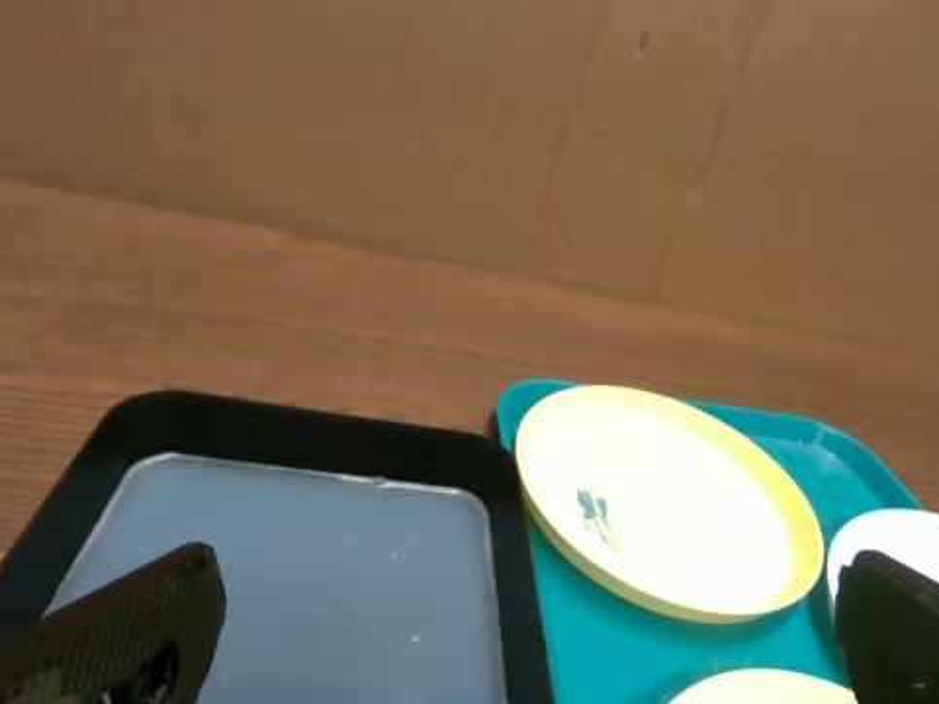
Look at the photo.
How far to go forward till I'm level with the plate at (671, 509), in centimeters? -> around 23.1 centimeters
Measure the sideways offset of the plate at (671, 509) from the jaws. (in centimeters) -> 8.3 centimeters to the right
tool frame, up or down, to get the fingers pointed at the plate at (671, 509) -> down
